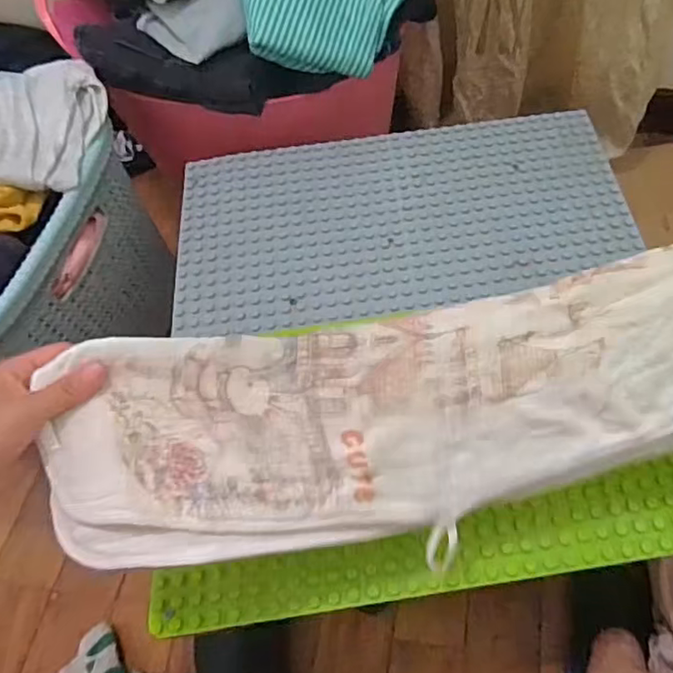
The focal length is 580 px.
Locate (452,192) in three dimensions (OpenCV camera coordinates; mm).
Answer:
(137, -168, 649)

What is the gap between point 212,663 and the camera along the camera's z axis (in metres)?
0.753

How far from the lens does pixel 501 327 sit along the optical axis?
387 mm

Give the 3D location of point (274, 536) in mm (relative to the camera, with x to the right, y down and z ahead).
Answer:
(-39, 134, 421)

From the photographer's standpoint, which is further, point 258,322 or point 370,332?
point 258,322

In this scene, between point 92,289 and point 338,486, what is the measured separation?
452 mm

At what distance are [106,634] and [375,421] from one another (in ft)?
1.889

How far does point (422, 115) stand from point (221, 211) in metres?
0.459

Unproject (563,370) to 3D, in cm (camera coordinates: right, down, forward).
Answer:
(15.6, 2.2, 38.5)

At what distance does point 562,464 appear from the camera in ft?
1.335

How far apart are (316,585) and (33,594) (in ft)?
1.711

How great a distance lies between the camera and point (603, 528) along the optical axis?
0.477 m

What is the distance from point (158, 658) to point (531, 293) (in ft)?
2.190

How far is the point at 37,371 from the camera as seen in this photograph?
43.2 centimetres

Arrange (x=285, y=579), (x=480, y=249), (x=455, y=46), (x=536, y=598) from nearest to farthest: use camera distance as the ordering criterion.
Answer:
(x=285, y=579) → (x=480, y=249) → (x=536, y=598) → (x=455, y=46)

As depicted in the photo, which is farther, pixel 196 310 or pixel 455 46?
pixel 455 46

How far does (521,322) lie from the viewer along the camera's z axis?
1.263 ft

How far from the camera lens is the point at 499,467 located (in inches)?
16.16

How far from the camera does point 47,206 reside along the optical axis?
0.642m

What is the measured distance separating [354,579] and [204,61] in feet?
1.819

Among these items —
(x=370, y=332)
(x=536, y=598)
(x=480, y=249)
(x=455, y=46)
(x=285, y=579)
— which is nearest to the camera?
(x=370, y=332)

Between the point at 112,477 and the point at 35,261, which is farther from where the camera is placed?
the point at 35,261

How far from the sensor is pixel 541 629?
2.374ft
